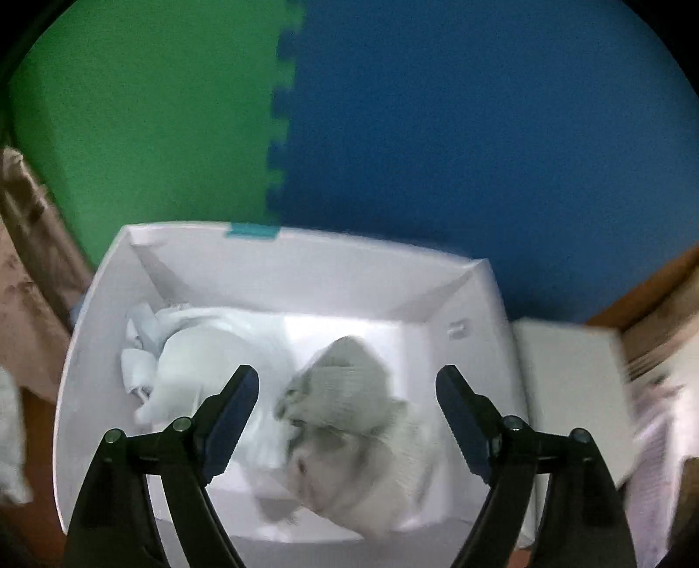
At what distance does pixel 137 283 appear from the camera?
0.178m

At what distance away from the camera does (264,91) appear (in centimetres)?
22.9

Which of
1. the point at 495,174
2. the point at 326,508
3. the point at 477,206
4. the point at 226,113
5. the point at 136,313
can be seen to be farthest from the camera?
the point at 477,206

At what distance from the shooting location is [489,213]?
1.174 ft

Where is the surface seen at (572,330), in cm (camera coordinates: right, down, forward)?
(47.6, 7.1, 42.0)

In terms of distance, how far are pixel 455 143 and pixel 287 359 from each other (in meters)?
0.310

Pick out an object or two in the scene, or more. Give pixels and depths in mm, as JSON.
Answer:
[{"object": "box", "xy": [305, 258], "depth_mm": 196}, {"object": "grey underwear", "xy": [344, 393], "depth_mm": 185}]

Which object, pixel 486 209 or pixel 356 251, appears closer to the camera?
pixel 356 251

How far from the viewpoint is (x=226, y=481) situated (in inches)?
6.75

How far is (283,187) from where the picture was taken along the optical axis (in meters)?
0.348

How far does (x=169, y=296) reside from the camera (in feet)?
0.739

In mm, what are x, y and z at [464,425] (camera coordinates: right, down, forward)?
(39, 43, 78)

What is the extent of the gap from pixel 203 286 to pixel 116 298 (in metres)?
0.084

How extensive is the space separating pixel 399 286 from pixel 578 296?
0.643 metres

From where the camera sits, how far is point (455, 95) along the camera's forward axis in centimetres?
21.6

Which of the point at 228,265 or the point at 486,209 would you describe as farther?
the point at 486,209

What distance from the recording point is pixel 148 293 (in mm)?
199

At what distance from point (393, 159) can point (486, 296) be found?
0.208 metres
